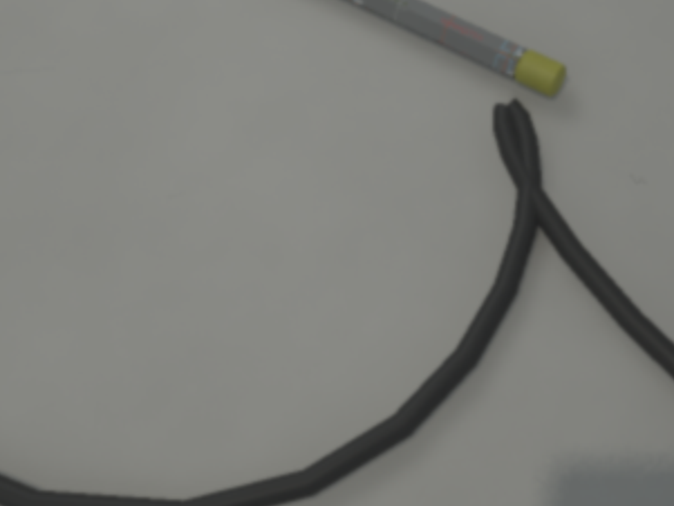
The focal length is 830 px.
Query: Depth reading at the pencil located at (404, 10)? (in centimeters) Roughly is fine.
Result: 25
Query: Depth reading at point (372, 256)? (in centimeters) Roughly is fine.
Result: 23
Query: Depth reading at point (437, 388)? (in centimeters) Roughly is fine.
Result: 20
